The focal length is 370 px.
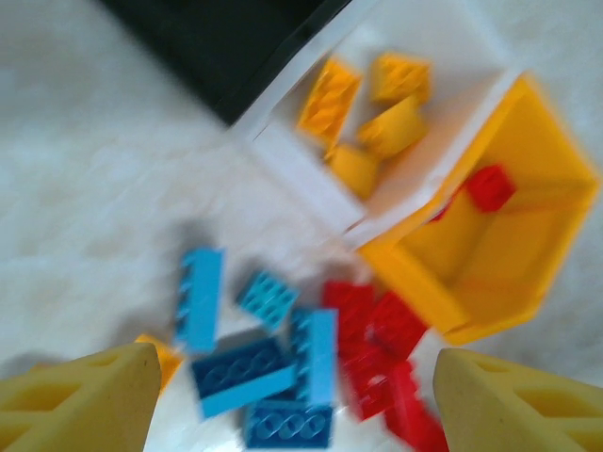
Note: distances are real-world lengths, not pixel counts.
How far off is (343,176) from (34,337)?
229 mm

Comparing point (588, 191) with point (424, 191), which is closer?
point (424, 191)

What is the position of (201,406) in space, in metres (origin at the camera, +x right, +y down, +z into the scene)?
(-0.057, 0.107, 0.222)

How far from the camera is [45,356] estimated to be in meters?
0.224

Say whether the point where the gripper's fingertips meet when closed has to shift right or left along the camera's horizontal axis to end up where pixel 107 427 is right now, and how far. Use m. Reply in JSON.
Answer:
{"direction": "left", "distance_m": 0.037}

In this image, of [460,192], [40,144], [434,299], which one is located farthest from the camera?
[460,192]

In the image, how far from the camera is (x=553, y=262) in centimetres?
27.5

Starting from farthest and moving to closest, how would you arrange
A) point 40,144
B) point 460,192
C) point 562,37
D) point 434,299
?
point 562,37
point 460,192
point 434,299
point 40,144

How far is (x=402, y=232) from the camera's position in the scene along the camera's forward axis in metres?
0.250

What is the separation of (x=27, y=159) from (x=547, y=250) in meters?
0.370

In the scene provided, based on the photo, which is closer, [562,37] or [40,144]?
[40,144]

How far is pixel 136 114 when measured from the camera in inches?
9.84

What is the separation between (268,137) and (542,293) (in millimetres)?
226

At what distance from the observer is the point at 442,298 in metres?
0.279

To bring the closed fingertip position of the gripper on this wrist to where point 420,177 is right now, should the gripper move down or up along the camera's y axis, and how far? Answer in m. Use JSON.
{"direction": "up", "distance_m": 0.068}

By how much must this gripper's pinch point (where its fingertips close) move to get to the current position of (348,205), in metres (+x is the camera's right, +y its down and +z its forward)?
(0.036, -0.050, 0.163)

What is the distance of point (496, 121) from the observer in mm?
260

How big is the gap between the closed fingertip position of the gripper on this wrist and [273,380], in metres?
0.157

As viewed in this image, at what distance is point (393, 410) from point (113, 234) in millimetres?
239

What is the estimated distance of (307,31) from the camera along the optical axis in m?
0.214

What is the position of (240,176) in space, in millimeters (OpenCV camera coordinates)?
(-40, -39, 273)

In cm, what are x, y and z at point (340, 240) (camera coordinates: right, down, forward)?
(3.6, 0.9, 29.9)

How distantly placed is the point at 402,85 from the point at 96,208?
0.814 feet

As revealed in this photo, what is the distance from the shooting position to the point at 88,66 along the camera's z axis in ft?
0.792

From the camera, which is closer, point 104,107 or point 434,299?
point 104,107

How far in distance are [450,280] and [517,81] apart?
168 mm

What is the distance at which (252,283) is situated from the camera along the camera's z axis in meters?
0.254
